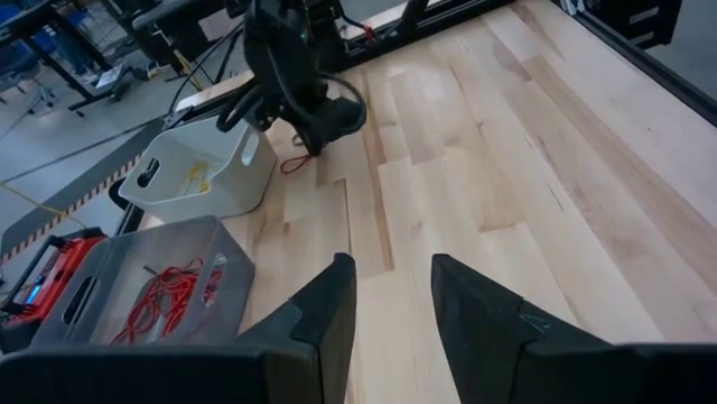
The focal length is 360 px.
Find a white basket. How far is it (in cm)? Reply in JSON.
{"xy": [215, 183], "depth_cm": 44.9}
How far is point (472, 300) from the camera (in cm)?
7.5
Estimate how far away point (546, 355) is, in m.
0.05
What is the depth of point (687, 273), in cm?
26.6
